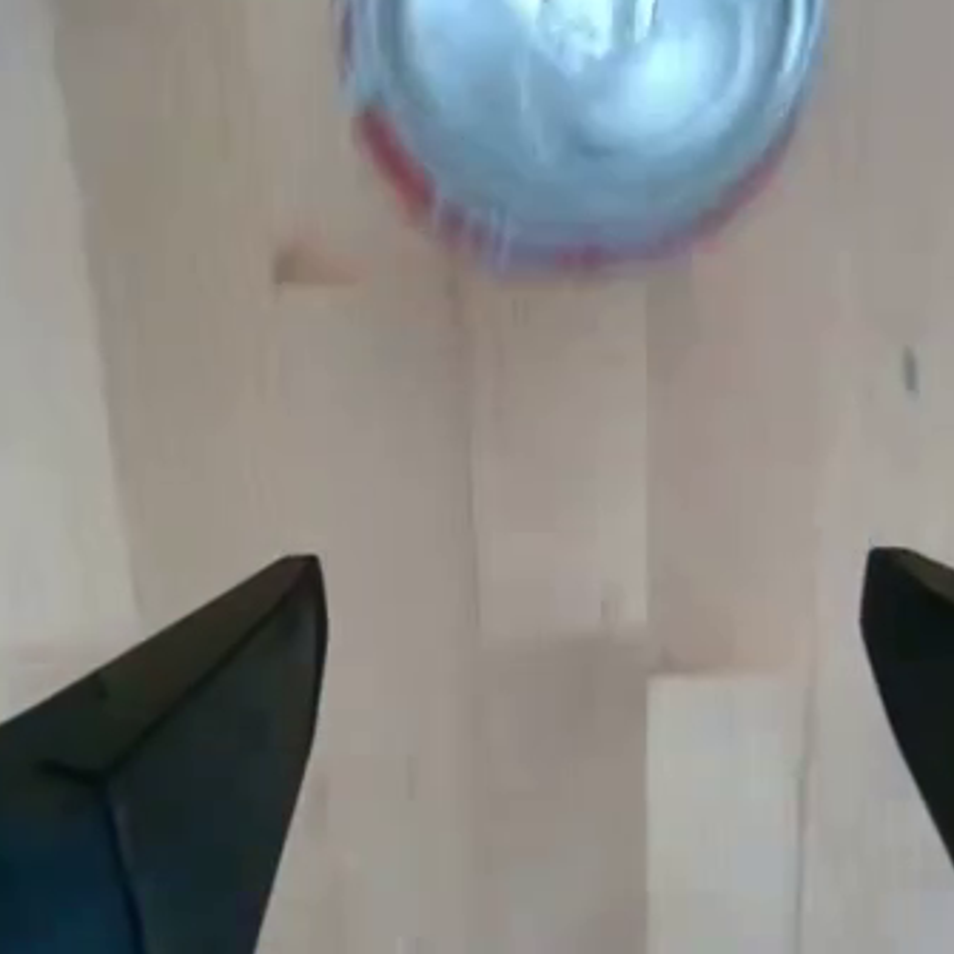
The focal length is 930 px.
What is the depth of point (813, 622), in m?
0.252
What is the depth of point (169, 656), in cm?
7.7
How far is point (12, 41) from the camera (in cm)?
21.7
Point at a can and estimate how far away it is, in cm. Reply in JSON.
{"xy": [582, 64], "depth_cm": 21.5}
